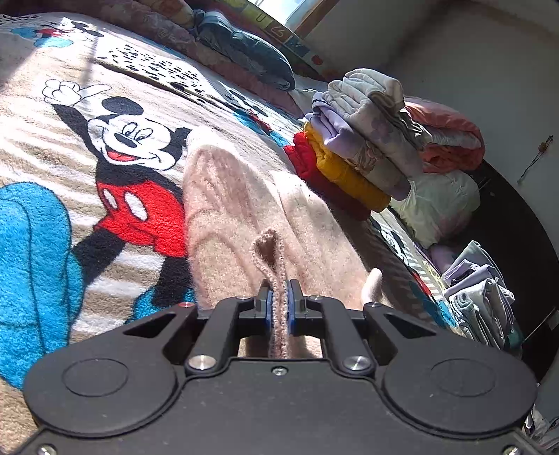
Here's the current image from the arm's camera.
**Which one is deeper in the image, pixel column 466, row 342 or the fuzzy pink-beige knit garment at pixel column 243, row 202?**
the fuzzy pink-beige knit garment at pixel column 243, row 202

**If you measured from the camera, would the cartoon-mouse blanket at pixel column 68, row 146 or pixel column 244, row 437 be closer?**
pixel column 244, row 437

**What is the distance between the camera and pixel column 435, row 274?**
74.5 cm

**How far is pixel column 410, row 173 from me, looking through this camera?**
47.7 cm

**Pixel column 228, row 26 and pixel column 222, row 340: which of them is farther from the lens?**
pixel column 228, row 26

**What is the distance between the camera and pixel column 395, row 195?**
48.9 cm

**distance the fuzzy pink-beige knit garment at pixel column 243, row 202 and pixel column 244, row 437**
18.9 cm

